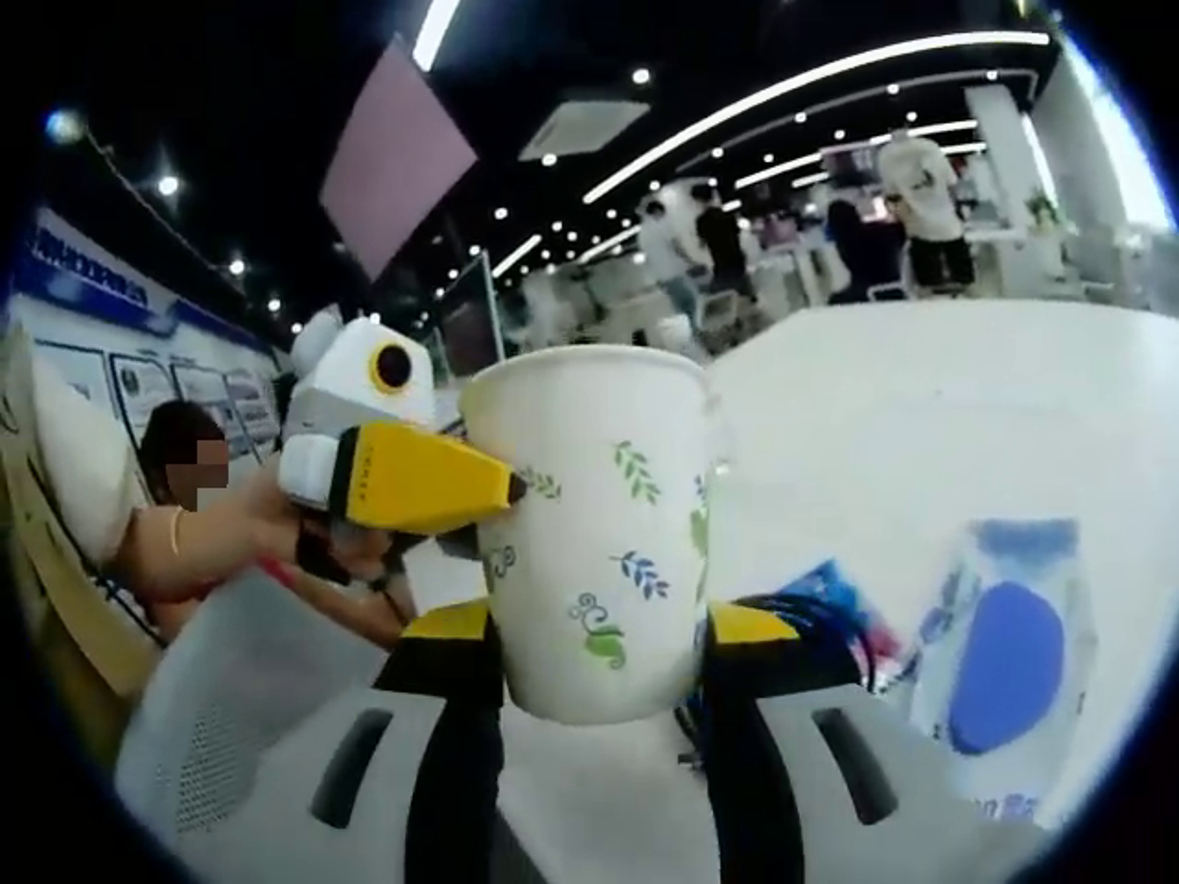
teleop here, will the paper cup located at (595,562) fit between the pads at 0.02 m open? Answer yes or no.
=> no
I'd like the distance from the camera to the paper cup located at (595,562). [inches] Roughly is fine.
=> It's about 3 in away.
